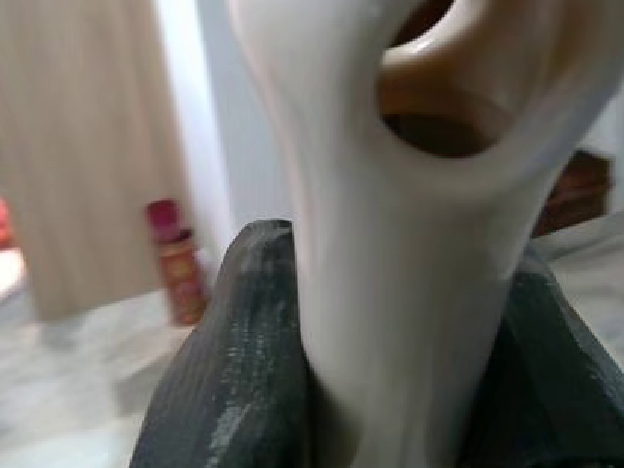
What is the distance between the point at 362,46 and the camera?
2.39 inches

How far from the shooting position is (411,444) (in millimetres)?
69

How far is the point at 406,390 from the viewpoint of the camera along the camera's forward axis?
0.063 m

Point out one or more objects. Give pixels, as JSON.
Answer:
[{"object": "broom handle", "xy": [423, 121]}]

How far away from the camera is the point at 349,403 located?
0.216 ft

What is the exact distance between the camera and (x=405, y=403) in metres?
0.064

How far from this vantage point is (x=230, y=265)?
78 mm

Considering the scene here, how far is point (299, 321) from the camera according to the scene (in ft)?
0.222

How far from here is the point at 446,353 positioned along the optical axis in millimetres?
61

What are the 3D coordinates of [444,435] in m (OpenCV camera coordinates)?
(0.015, 0.022, 0.068)

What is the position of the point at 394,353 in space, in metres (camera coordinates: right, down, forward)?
(0.008, 0.011, 0.060)
